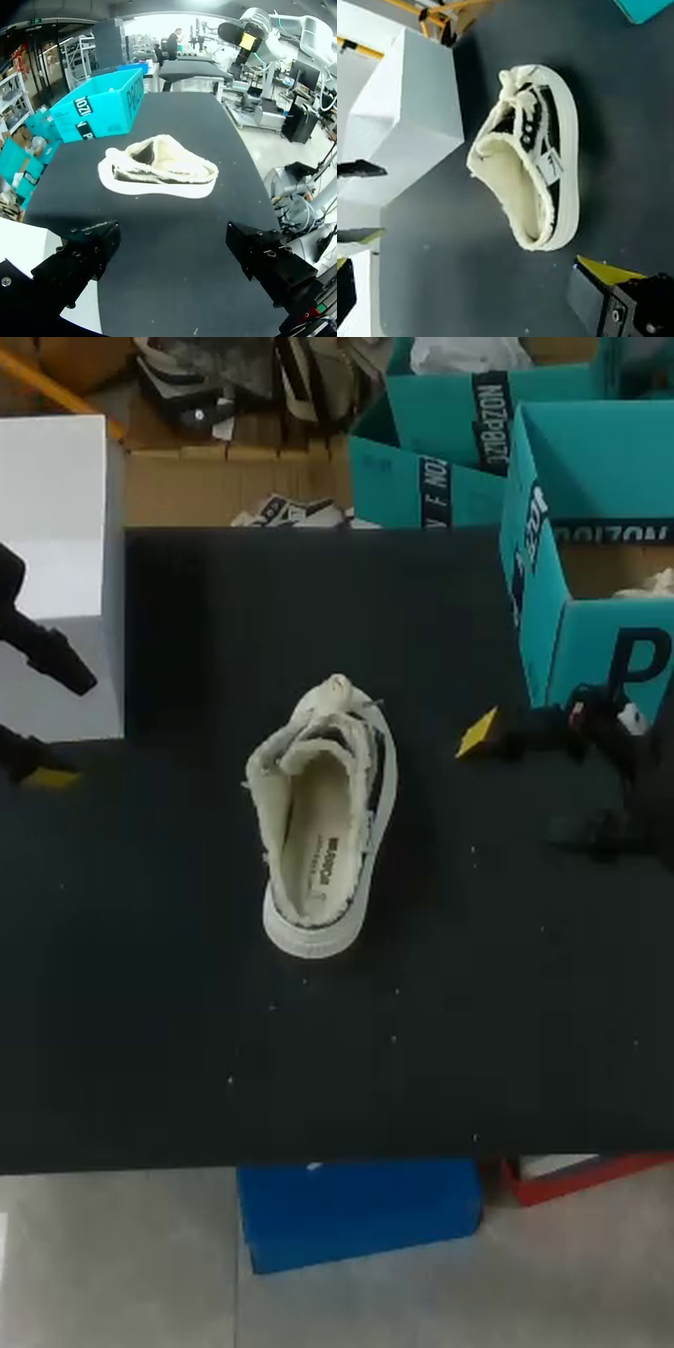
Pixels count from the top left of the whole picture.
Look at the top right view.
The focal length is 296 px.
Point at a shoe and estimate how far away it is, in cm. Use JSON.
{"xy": [530, 151], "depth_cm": 31.7}
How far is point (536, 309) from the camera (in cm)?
34.6
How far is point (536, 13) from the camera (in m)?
0.489
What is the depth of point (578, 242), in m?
0.328
